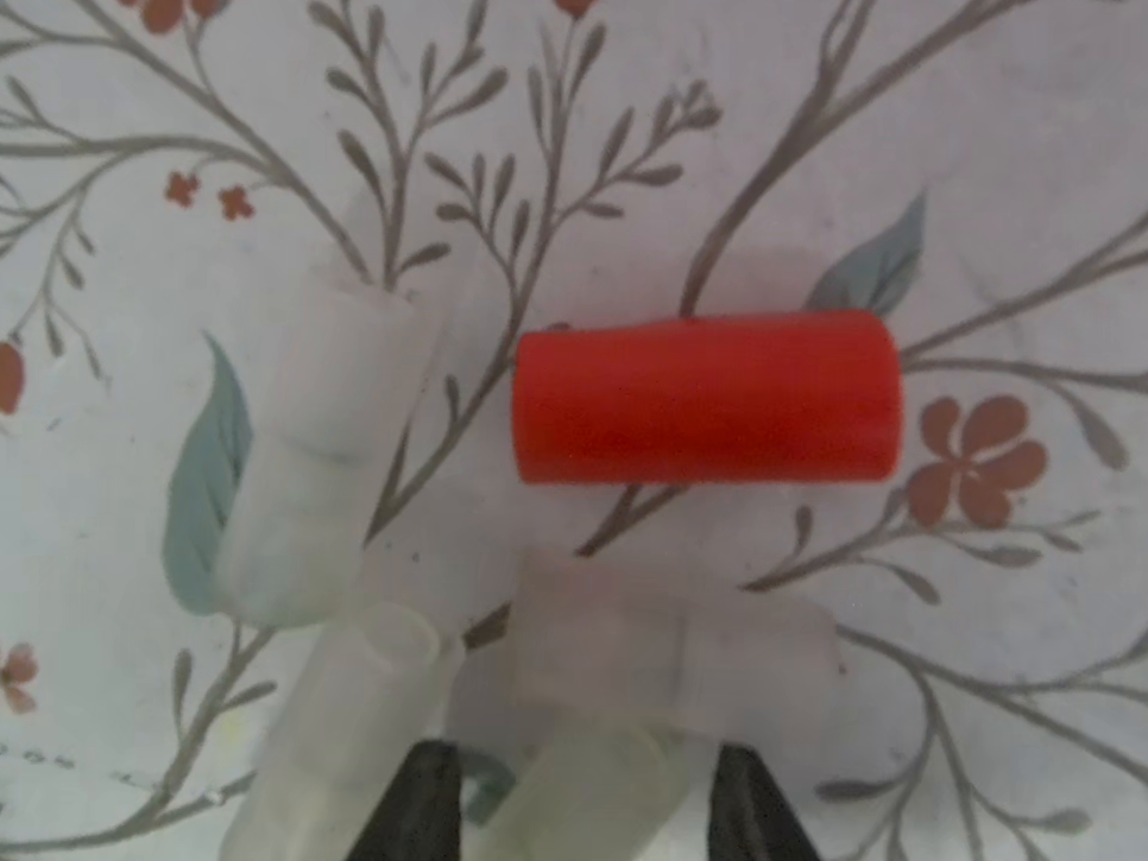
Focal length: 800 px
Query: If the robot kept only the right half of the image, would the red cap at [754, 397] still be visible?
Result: yes
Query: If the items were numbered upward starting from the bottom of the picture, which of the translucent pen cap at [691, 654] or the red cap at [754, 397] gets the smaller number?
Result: the translucent pen cap
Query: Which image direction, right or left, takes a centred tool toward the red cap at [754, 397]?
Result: right
